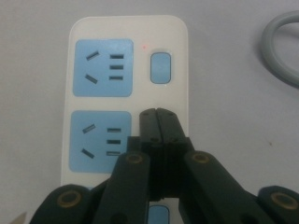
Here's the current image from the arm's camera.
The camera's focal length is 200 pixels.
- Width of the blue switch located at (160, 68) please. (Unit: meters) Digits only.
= 0.011
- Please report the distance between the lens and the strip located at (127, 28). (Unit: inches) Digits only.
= 4.7
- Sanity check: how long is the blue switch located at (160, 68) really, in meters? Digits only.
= 0.018
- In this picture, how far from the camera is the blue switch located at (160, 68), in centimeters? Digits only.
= 11.5
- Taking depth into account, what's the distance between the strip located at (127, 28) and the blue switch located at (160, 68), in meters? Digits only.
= 0.031
